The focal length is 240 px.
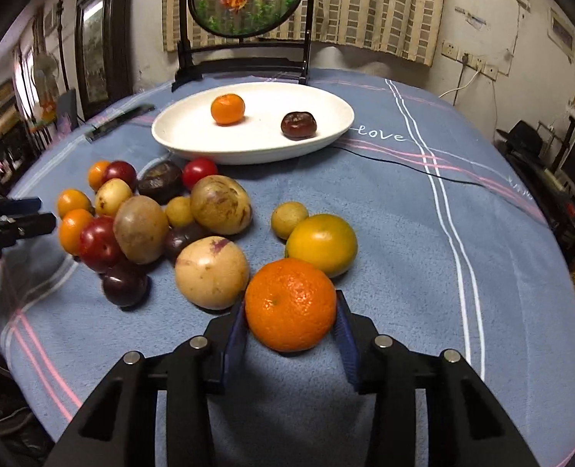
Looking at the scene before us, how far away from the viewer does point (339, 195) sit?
19.2 cm

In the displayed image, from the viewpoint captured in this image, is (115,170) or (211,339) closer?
(211,339)

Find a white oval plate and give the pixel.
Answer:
(187, 141)

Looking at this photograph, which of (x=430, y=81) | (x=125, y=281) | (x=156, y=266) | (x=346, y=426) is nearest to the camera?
(x=346, y=426)

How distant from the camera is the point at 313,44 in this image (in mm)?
881

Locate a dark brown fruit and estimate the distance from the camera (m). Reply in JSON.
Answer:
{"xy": [298, 125], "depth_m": 0.243}

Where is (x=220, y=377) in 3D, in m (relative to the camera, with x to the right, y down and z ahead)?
(-0.021, 0.044, 0.061)

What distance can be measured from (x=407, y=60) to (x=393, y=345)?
125.4 cm

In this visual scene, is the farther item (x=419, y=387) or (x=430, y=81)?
(x=430, y=81)

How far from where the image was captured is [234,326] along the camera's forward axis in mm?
86

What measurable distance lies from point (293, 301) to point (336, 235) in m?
0.046

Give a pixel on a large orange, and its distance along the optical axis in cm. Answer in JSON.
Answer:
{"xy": [290, 304], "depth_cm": 9.3}

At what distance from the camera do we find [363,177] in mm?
213

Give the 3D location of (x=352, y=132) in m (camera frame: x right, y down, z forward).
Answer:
(0.085, -0.133, 0.282)

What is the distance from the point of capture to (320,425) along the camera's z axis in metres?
0.083

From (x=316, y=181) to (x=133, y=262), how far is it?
0.528 ft

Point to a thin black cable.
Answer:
(410, 167)

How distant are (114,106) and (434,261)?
2.266ft

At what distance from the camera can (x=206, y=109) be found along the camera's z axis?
318 mm

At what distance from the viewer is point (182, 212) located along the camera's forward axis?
15.1 cm

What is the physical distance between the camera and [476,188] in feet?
0.675
